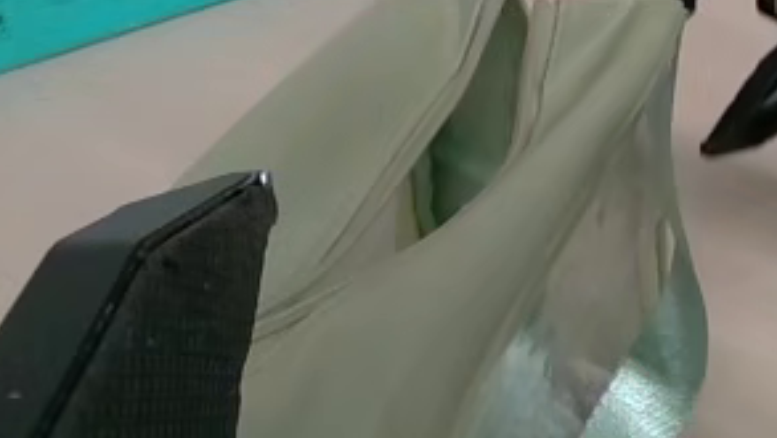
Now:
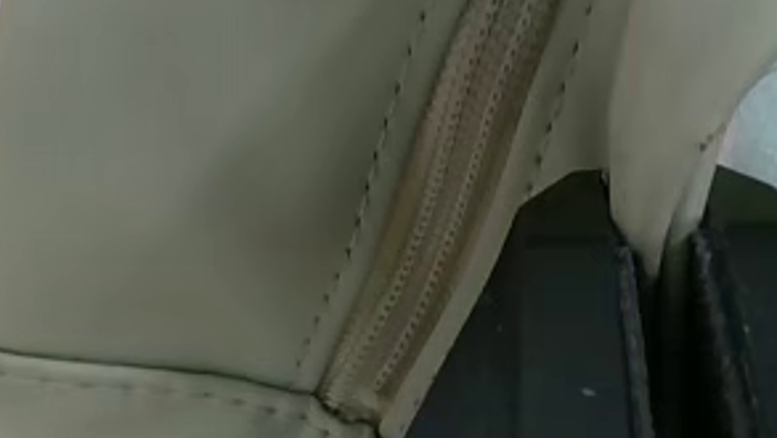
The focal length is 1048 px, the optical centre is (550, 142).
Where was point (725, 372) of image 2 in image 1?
on the gripper
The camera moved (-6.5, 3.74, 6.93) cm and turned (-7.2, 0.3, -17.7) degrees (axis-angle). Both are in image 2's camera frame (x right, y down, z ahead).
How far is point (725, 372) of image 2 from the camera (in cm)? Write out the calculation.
Same point in image 1: it moves with the camera, so can't triangulate
Depth by eye ~ 6.7 cm
